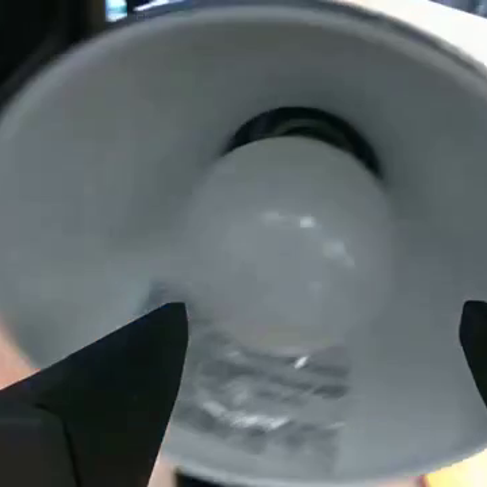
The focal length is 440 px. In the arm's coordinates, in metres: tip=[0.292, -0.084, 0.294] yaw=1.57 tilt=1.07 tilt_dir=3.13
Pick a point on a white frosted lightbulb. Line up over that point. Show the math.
White frosted lightbulb: pixel (279, 264)
Where the gripper would land: below the picture
Gap right in the picture ≈ -0.012 m
Gap up in the picture ≈ 0.026 m
Picture right, in the arm's axes = (cos(yaw), sin(yaw)) = (cos(1.57), sin(1.57)) = (0.001, 1.000)
Picture up, in the arm's axes = (-sin(yaw), cos(yaw)) = (-1.000, 0.001)
Move = gap right · picture right + gap up · picture up = -0.012 · (0.001, 1.000) + 0.026 · (-1.000, 0.001) = (-0.026, -0.012) m
New position = tip + move = (0.292, -0.084) + (-0.026, -0.012) = (0.266, -0.096) m
Length of the move = √((-0.026)² + (-0.012)²) = 0.029 m
Lined up before the move (within 0.02 m)? 0.029 ≥ 0.02, so no
